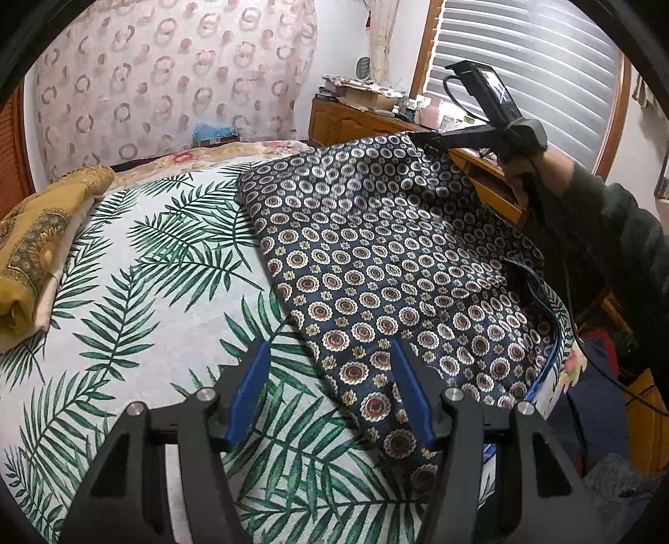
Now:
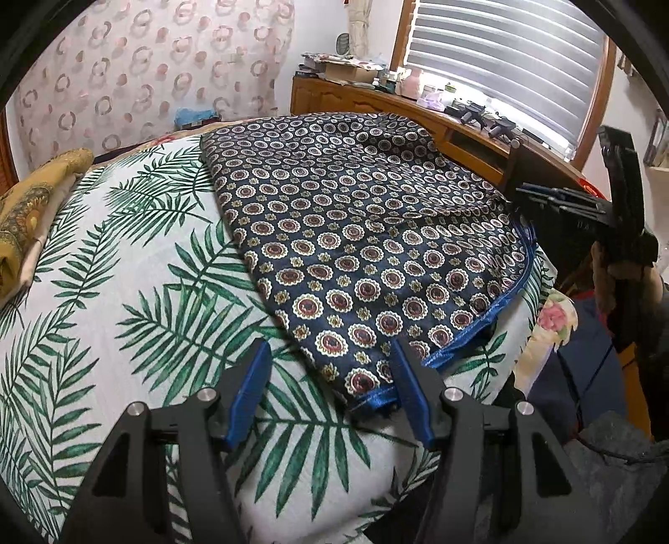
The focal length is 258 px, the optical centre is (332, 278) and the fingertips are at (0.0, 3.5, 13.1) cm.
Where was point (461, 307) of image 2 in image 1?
[504, 393]
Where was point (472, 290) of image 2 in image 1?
[512, 379]
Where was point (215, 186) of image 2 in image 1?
[256, 230]
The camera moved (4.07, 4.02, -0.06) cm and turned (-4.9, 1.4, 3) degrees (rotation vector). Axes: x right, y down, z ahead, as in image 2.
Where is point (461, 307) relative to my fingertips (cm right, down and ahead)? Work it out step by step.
In image 1: (504, 393)
Lens distortion: too large to triangulate
Depth ≈ 15.0 cm
Right of the camera ≈ 8.3 cm
Down from the camera ≈ 1.9 cm
From the fingertips = (right, down, depth) − fingertips = (8.3, 1.9, 15.0) − (0.0, 3.5, 13.1) = (8.3, -1.6, 1.9) cm
Between the fingers? no
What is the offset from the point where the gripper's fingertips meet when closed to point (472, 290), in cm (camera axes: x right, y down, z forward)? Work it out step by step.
In image 1: (512, 379)
Lens distortion: too large to triangulate
Depth ≈ 15.9 cm
Right of the camera ≈ 9.7 cm
Down from the camera ≈ 0.9 cm
From the fingertips = (right, down, depth) − fingertips = (9.7, 0.9, 15.9) − (0.0, 3.5, 13.1) = (9.7, -2.6, 2.8) cm
Between the fingers? no
